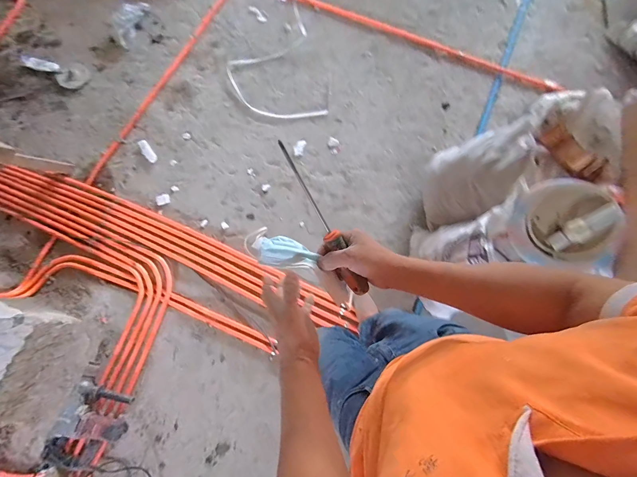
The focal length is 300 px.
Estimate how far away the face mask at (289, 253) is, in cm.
45.3
